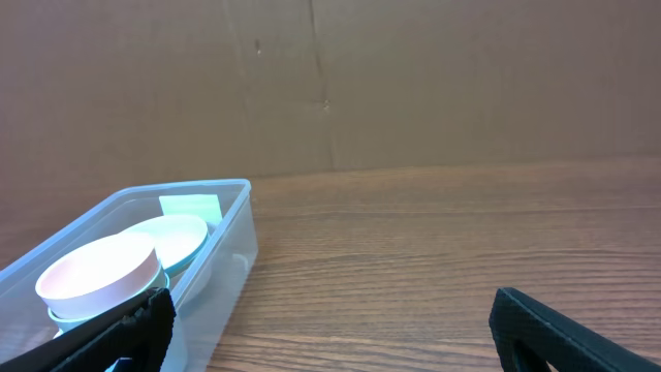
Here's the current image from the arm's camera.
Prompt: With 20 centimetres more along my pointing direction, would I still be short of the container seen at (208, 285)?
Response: no

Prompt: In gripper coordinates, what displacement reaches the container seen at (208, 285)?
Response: left 10.5 centimetres, down 13.0 centimetres, forward 15.5 centimetres

